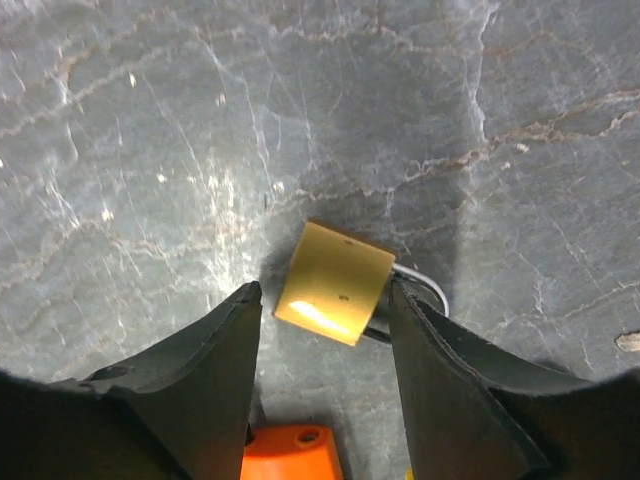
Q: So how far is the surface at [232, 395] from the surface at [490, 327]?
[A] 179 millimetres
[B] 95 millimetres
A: B
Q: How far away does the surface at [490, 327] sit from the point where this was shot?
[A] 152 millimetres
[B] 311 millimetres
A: A
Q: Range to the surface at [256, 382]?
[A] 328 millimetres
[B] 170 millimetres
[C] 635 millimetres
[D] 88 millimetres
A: B
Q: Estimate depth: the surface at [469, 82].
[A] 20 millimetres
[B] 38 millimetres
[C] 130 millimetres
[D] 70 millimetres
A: C
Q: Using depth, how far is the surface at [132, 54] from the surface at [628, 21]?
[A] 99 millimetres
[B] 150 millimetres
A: B
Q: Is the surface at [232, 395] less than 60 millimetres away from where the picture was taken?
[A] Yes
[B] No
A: B
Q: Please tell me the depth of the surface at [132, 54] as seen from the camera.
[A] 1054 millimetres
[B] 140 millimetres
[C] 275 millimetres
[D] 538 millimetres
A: B
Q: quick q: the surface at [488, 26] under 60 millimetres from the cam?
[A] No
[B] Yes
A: A
